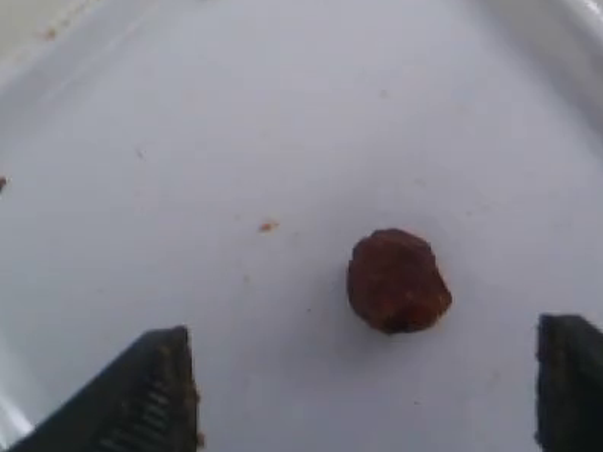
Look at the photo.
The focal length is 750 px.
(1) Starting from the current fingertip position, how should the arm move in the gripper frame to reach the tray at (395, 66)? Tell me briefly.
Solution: Estimate: 0.011 m right, 0.029 m up and 0.101 m forward.
